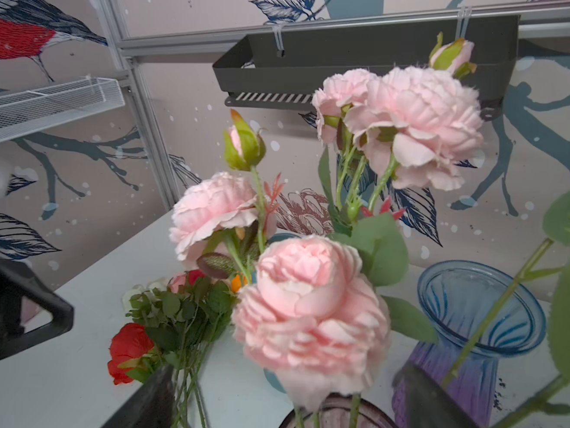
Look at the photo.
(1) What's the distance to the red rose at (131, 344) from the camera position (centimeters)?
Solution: 45.9 centimeters
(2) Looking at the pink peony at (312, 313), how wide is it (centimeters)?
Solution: 6.5 centimeters
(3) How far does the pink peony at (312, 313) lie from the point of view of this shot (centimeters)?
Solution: 12.2 centimeters
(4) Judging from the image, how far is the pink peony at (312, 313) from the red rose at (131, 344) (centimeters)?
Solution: 45.3 centimeters
